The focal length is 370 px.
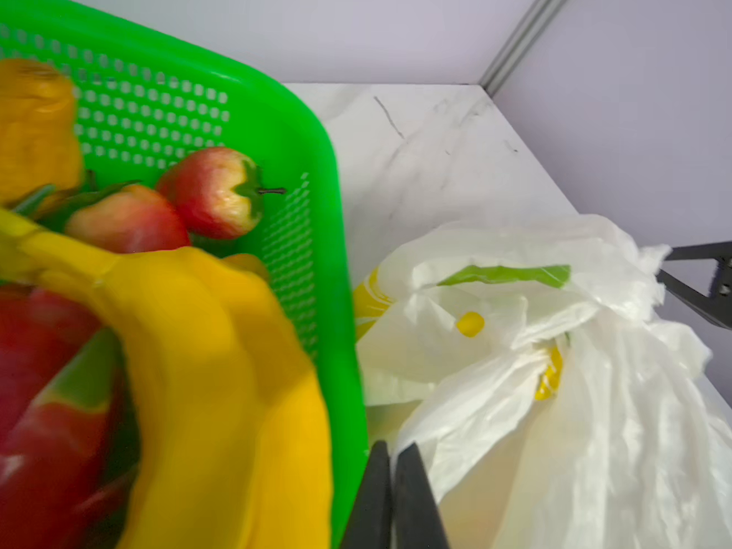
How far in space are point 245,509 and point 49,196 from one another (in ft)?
0.649

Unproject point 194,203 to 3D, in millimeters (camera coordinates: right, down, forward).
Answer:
(-109, -44, 250)

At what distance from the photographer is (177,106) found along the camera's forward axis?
0.836ft

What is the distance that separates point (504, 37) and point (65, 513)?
2.427 feet

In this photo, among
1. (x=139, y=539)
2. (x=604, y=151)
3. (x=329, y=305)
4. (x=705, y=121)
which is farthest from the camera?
(x=604, y=151)

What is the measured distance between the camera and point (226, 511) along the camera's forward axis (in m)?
0.119

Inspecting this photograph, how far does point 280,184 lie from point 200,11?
7.32 inches

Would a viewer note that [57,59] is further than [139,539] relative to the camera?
Yes

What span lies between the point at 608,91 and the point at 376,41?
15.12 inches

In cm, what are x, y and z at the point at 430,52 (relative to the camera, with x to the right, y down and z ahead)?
(9.8, -31.1, 53.7)

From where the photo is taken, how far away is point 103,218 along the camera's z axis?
215mm

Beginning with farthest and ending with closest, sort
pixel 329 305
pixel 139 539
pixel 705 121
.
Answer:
1. pixel 705 121
2. pixel 329 305
3. pixel 139 539

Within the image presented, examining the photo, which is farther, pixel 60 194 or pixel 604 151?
pixel 604 151

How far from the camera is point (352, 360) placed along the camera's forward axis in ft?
0.621

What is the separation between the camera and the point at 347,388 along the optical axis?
182mm

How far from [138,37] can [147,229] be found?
107mm

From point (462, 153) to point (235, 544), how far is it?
48.9 centimetres

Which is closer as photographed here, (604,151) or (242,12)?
(242,12)

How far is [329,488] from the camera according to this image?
0.157 meters

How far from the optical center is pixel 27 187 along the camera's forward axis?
0.708ft

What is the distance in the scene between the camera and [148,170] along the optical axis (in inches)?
11.07

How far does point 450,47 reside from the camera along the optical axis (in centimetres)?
54.9

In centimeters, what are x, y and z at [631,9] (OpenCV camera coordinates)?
(39.2, -36.5, 49.8)
